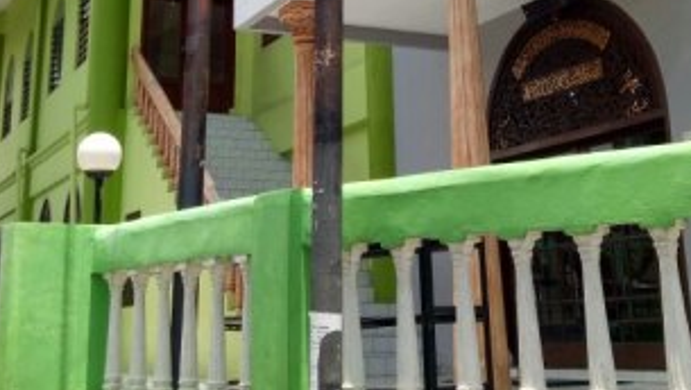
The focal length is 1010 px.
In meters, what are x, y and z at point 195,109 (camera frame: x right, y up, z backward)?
(-1.01, 0.58, -6.76)

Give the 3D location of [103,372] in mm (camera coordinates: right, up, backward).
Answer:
(-1309, -955, -5474)

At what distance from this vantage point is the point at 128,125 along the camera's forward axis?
1360 centimetres

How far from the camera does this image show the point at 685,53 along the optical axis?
25.3 ft

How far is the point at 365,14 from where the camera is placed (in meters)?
9.30

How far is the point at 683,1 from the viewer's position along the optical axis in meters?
7.73

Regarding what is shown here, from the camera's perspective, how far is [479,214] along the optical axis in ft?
11.9

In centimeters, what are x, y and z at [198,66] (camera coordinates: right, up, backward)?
(-101, 87, -680)

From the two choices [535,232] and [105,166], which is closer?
[535,232]

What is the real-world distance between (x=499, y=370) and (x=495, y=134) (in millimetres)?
3728

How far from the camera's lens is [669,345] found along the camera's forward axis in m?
3.16

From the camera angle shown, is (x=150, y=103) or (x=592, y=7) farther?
(x=150, y=103)

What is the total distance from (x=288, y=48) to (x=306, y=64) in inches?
173

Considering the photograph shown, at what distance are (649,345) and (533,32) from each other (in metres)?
2.96

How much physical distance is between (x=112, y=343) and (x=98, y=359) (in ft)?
0.49

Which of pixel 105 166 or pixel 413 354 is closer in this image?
pixel 413 354

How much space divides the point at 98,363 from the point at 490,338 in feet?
7.71

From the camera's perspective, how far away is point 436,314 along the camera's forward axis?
4271 millimetres

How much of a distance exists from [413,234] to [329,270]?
0.34m

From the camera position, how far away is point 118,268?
5.32 m

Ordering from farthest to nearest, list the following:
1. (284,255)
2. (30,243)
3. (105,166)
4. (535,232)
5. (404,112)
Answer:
(404,112)
(105,166)
(30,243)
(284,255)
(535,232)

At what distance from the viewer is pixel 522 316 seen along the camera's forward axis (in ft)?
11.8

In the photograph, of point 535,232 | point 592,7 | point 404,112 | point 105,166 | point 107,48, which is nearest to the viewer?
point 535,232
